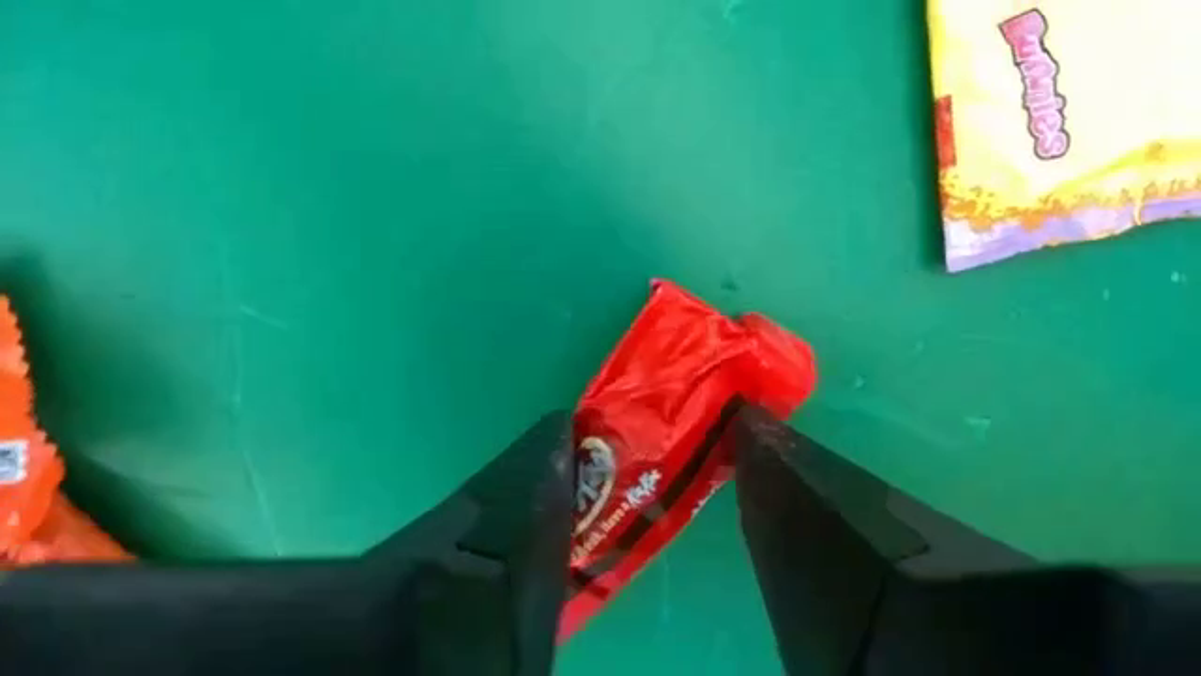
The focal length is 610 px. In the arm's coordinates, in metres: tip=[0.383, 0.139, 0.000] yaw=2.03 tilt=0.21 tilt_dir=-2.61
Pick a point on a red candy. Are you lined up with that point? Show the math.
Red candy: pixel (676, 406)
Spot straight below the gripper: (655, 438)
Offset right in the picture: about 0.002 m
Offset up in the picture: about 0.008 m
Picture right, in the arm's axes = (cos(yaw), sin(yaw)) = (cos(2.03), sin(2.03)) = (-0.443, 0.896)
Picture up, in the arm's axes = (-sin(yaw), cos(yaw)) = (-0.896, -0.443)
Move = offset right * picture right + offset up * picture up = 0.002 * (-0.443, 0.896) + 0.008 * (-0.896, -0.443) = (-0.008, -0.002) m
New position = tip + move = (0.383, 0.139) + (-0.008, -0.002) = (0.375, 0.137) m
Length of the move = sqrt((-0.008)^2 + (-0.002)^2) = 0.008 m
Lined up (within 0.02 m)? 0.008 < 0.02, so yes
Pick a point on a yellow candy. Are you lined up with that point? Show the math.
Yellow candy: pixel (1070, 113)
Spot straight below the gripper: (655, 438)
Offset right in the picture: about 0.067 m
Offset up in the picture: about 0.056 m
Picture right, in the arm's axes = (cos(yaw), sin(yaw)) = (cos(2.03), sin(2.03)) = (-0.443, 0.896)
Picture up, in the arm's axes = (-sin(yaw), cos(yaw)) = (-0.896, -0.443)
Move = offset right * picture right + offset up * picture up = 0.067 * (-0.443, 0.896) + 0.056 * (-0.896, -0.443) = (-0.080, 0.035) m
New position = tip + move = (0.383, 0.139) + (-0.080, 0.035) = (0.303, 0.174) m
Length of the move = sqrt((-0.080)^2 + 0.035^2) = 0.087 m
Lined up (within 0.02 m)? 0.087 >= 0.02, so no
